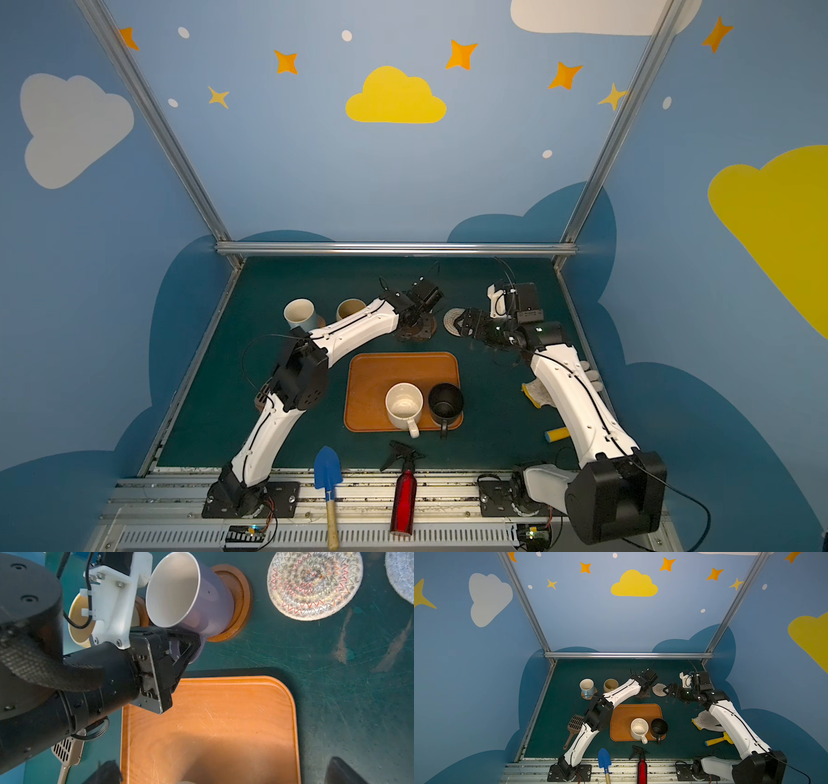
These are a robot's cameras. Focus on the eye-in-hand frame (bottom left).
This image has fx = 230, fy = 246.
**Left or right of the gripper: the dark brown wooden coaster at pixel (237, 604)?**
Right

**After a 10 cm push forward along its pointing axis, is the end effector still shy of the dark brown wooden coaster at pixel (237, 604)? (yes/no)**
Yes

